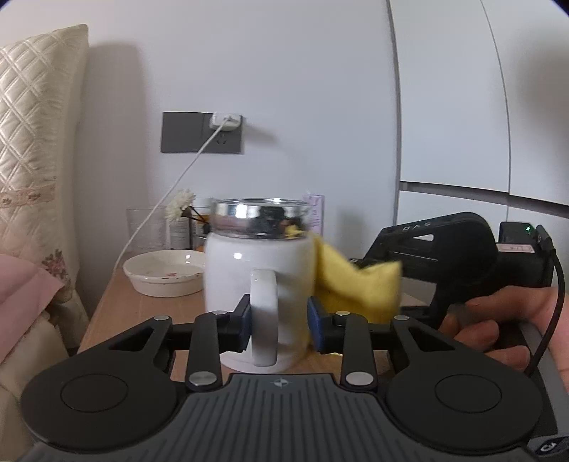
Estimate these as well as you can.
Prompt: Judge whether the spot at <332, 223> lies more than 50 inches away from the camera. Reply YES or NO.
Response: NO

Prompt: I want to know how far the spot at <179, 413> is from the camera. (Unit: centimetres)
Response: 4.6 centimetres

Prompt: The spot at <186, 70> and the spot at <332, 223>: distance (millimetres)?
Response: 512 millimetres

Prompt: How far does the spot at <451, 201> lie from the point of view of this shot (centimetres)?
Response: 55.5 centimetres

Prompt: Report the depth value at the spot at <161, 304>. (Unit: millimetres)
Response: 283 millimetres

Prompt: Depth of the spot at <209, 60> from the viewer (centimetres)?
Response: 47.6 centimetres

